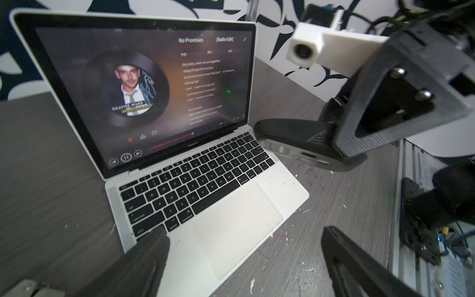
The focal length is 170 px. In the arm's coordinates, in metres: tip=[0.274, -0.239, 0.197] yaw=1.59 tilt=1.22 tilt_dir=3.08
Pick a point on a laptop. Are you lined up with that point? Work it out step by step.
Laptop: at (149, 81)
Going straight down, the gripper lands at: (210, 277)
Error right in the picture ~ -0.128 m
Error up in the picture ~ 0.198 m
Picture right, in the arm's axes = (cos(yaw), sin(yaw)) = (cos(1.59), sin(1.59)) = (-0.019, 1.000)
Picture up, in the arm's axes = (-sin(yaw), cos(yaw)) = (-1.000, -0.019)
Move = error right * picture right + error up * picture up = -0.128 * (-0.019, 1.000) + 0.198 * (-1.000, -0.019) = (-0.196, -0.132) m
New position = tip + move = (0.274, -0.239) + (-0.196, -0.132) = (0.078, -0.371) m
Distance to move = sqrt((-0.196)**2 + (-0.132)**2) = 0.236 m
Lined up (within 0.02 m)? 0.236 >= 0.02, so no
